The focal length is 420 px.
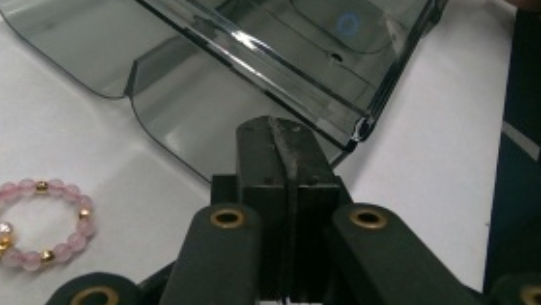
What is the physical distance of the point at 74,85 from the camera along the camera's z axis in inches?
5.32

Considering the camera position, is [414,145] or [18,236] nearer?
[18,236]

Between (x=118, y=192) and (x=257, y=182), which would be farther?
(x=118, y=192)

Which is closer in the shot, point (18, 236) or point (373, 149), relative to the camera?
point (18, 236)

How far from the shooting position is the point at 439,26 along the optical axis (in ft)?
0.94

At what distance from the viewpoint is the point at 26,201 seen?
0.11m

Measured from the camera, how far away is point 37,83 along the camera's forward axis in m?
0.13

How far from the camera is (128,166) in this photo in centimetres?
12.7

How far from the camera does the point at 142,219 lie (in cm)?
11.9

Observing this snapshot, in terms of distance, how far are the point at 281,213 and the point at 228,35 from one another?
0.05 metres

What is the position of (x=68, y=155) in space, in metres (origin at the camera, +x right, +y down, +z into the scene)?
(-0.060, 0.001, 0.120)

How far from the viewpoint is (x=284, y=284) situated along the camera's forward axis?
7.8 cm

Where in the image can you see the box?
(225, 22)

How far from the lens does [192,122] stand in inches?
4.93

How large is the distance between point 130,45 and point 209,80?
2.8cm

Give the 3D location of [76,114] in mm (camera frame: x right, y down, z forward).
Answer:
(-62, -12, 129)

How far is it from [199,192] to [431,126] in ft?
0.43
